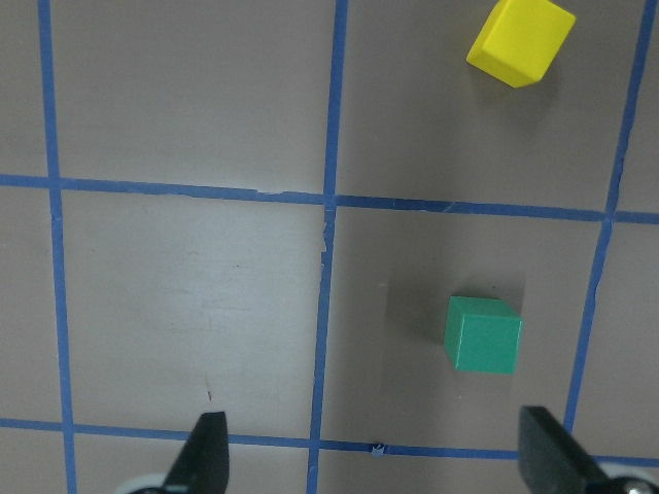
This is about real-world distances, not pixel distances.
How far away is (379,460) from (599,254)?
0.279m

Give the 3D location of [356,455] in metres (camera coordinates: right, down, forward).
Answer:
(0.022, 0.204, 0.463)

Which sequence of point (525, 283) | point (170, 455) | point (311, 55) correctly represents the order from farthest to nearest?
point (170, 455) → point (525, 283) → point (311, 55)

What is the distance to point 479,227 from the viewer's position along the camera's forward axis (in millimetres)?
412

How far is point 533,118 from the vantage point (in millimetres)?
392

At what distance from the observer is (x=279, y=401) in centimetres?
45.3

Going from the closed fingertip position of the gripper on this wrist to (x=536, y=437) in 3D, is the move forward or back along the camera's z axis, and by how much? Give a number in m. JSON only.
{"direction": "back", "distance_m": 0.028}

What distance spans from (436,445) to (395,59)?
1.160ft

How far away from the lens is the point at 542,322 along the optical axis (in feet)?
1.404

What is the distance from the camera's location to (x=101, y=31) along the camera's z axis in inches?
15.27

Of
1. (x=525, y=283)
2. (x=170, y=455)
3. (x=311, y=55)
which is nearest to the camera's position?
(x=311, y=55)

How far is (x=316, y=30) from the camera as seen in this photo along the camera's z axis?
38.3 cm

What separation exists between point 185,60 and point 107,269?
197 mm

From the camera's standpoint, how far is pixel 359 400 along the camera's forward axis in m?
0.450

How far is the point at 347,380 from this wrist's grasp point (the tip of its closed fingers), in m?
0.294

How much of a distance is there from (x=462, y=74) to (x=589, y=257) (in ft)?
0.631

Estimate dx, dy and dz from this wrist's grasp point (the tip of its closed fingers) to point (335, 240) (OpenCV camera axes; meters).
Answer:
(-0.011, -0.064, 0.258)

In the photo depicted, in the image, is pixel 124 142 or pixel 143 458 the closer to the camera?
pixel 124 142

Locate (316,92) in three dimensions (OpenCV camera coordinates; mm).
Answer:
(-14, -127, 393)

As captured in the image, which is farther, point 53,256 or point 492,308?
point 53,256

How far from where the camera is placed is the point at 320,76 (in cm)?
39.0

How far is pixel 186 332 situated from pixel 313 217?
0.161m

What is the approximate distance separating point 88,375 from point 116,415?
4.8 cm

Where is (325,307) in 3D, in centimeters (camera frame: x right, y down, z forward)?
(-0.7, 5.5, 43.2)

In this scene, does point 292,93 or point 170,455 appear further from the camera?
point 170,455

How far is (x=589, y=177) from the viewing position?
1.313ft

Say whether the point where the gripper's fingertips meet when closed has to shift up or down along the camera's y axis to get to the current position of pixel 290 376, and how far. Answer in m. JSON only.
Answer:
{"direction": "down", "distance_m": 0.064}
